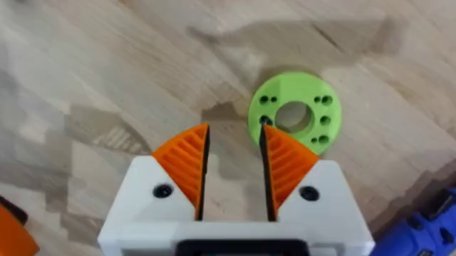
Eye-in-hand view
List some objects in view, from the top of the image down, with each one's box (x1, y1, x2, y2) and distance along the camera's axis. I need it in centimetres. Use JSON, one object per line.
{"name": "green plastic ring", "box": [248, 73, 341, 155], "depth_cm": 25.1}
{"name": "blue power tool", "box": [370, 188, 456, 256], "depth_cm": 25.0}

